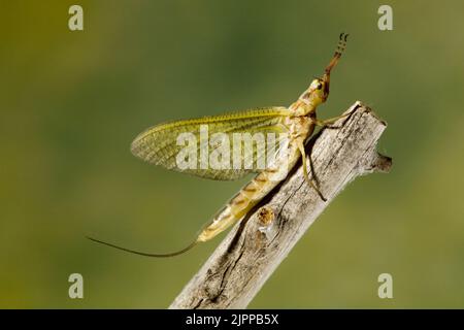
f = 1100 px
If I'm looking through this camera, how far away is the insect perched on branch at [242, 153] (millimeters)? Approximately 139 millimeters.
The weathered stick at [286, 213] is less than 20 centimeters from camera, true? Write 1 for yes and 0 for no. 1
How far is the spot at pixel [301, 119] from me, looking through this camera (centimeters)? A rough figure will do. It's 14 centimeters away.
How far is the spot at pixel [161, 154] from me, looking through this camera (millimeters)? Around 136 millimeters.
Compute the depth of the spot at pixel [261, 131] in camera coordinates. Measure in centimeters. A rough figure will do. Roughly 14 centimeters.
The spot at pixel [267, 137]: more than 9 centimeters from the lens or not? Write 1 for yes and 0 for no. 1
